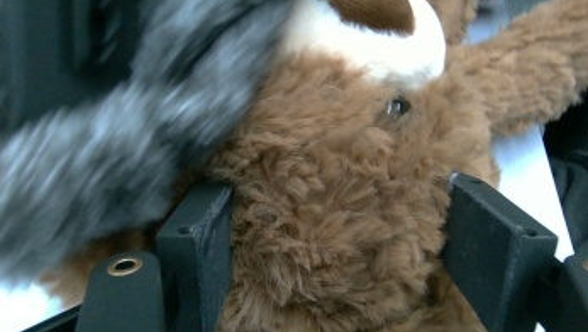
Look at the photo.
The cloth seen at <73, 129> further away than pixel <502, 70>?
Nope.
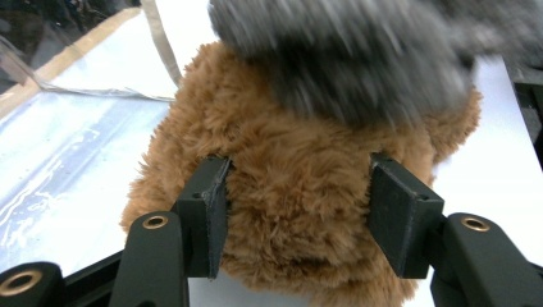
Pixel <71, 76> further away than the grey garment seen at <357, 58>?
Yep.
